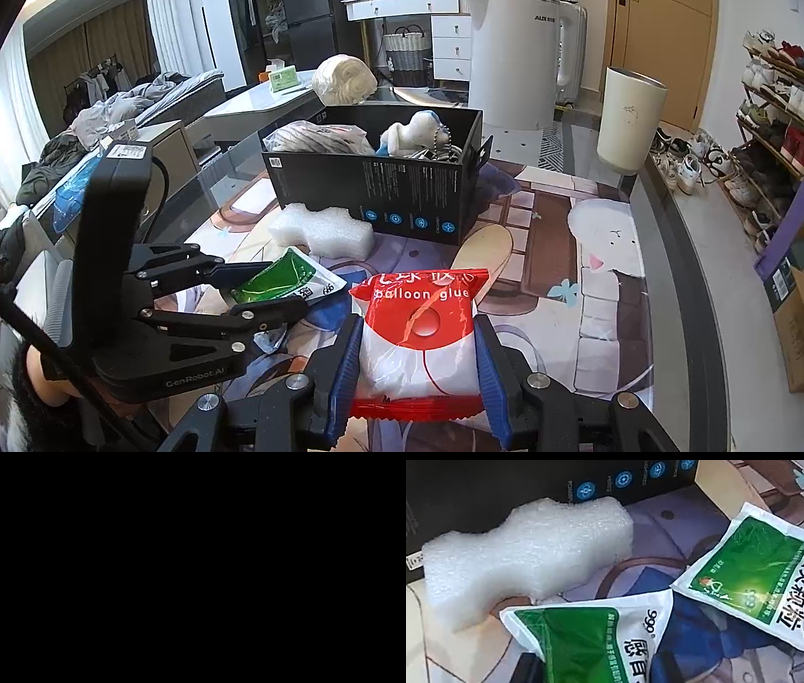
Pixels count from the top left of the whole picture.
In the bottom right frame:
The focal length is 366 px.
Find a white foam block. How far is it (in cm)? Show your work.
Pixel: (529, 560)
Opposite edges: (426, 593), (631, 517)
Apparent span = √((631 − 426)² + (593 − 517)²) = 219 px
Physical span ≈ 9.2 cm
Distance = focal length × physical span ÷ apparent span = 366 × 9.2 ÷ 219 = 15.4 cm
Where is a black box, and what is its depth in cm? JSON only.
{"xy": [541, 460], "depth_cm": 15.2}
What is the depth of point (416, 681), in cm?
12.8
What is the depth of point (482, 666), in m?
0.134
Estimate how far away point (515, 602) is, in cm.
15.4
